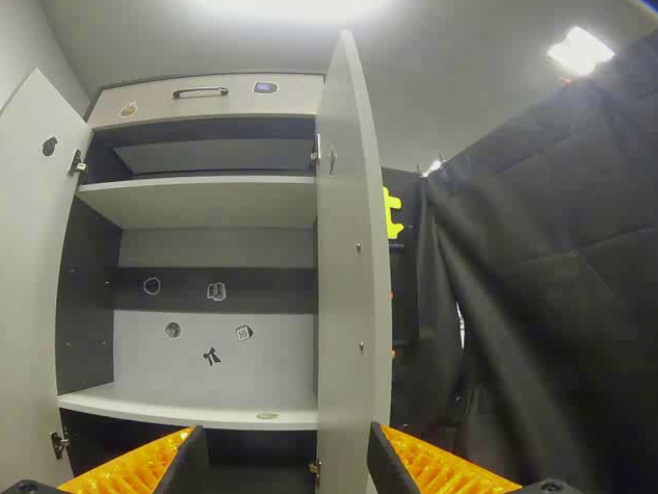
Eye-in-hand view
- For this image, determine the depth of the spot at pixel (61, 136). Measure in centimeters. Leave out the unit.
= 43.2
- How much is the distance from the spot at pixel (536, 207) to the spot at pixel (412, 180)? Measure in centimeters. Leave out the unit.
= 69.7
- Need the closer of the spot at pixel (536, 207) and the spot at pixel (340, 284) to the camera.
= spot at pixel (340, 284)
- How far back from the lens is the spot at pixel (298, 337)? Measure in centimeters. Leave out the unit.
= 74.9
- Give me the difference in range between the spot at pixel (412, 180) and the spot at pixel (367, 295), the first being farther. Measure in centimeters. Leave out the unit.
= 122.3
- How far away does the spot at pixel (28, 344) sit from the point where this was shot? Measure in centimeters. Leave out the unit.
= 33.1
